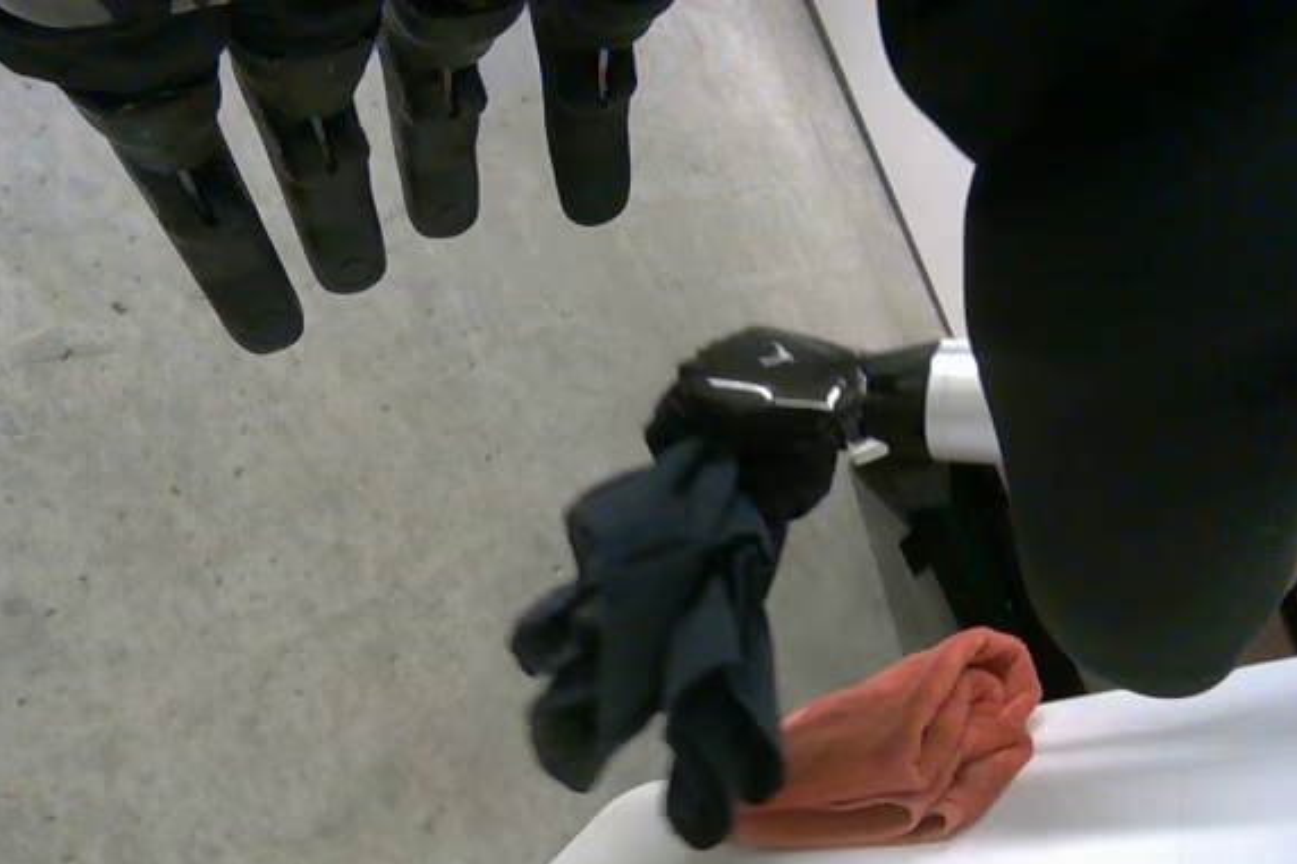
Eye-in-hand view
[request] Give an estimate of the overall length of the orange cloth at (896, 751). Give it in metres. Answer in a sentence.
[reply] The true length of the orange cloth at (896, 751), not its pixel size, is 0.253 m.
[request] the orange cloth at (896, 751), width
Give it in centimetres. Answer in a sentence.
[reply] The true width of the orange cloth at (896, 751) is 11.5 cm.
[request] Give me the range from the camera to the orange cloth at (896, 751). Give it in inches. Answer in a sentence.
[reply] The camera sees the orange cloth at (896, 751) at a depth of 22.8 in.
